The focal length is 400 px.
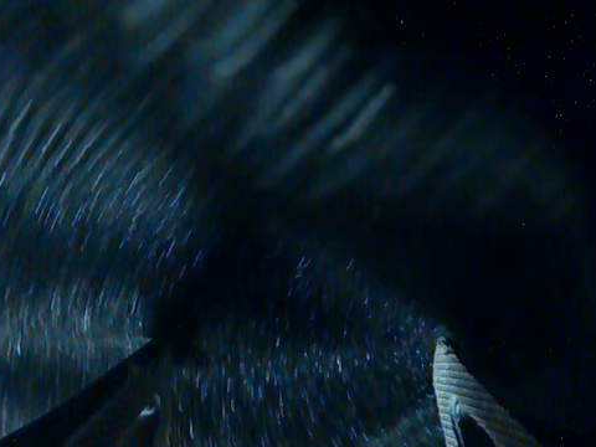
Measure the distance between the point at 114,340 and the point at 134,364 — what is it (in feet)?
0.070

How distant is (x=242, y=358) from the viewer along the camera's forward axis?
0.319 ft

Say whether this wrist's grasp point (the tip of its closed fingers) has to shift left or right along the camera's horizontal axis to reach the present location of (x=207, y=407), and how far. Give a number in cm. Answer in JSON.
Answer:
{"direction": "left", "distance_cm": 2.3}

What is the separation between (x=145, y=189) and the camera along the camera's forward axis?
0.089 meters

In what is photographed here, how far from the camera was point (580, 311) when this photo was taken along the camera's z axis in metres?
0.093

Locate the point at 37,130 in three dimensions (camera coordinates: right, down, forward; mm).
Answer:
(-56, -20, 87)

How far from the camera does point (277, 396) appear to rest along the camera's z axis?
0.100 meters

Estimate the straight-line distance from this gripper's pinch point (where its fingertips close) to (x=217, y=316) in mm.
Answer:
24

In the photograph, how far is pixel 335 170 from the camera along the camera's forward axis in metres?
0.087

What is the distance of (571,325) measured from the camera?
94 mm

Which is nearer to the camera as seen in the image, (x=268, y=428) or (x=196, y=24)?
(x=196, y=24)

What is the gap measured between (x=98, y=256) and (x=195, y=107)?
0.041 m

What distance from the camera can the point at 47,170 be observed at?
0.089 metres

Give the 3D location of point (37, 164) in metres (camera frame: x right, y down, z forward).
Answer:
(-0.057, -0.013, 0.089)

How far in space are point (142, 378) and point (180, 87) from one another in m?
0.060

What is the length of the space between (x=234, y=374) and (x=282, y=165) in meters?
0.052

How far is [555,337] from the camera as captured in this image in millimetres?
95

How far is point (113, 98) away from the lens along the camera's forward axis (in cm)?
8.5

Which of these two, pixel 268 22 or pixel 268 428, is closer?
pixel 268 22

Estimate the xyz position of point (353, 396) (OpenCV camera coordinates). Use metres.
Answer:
(0.014, 0.043, 0.099)

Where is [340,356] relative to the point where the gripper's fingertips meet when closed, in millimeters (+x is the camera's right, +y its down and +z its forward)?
(9, -2, 2)

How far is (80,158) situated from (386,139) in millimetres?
67
